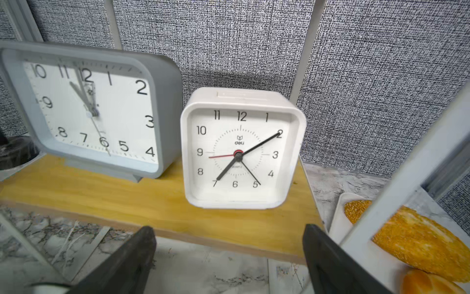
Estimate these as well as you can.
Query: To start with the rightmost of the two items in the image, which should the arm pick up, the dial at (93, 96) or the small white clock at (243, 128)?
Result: The small white clock.
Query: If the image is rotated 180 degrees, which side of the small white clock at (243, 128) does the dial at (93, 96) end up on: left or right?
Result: Right.
